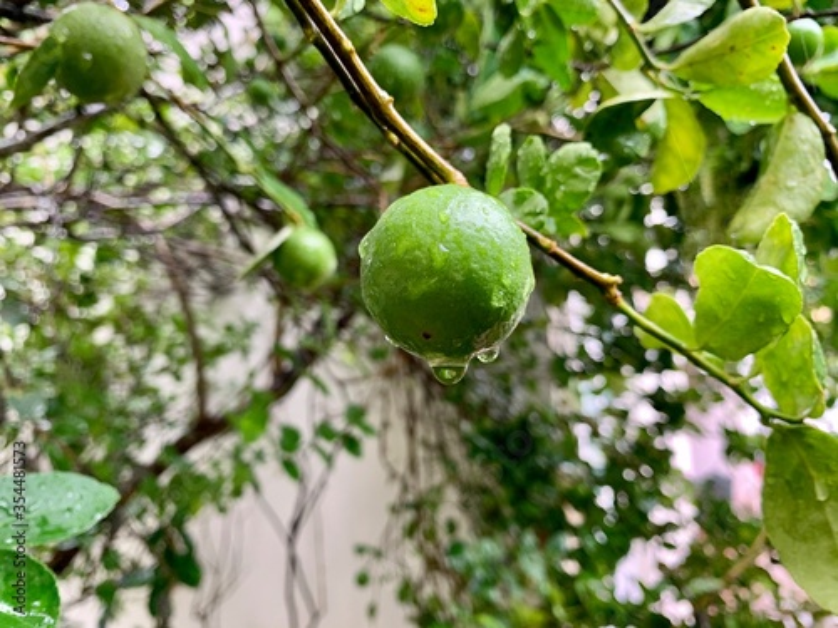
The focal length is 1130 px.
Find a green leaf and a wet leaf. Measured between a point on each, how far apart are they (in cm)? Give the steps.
Green leaf: at (785, 180), depth ≈ 35.2 cm
Wet leaf: at (741, 303), depth ≈ 31.0 cm
Difference across the image ≈ 4.7 cm
Depth difference = 35.2 − 31.0 = 4.2 cm
Straight-line distance = √(difference across the image² + depth difference²) = √(4.7² + 4.2²) = 6.3 cm
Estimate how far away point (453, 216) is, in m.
0.28
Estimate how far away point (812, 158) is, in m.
0.35
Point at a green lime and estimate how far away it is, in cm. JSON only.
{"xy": [446, 277], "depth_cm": 27.7}
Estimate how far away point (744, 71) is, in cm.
33.6
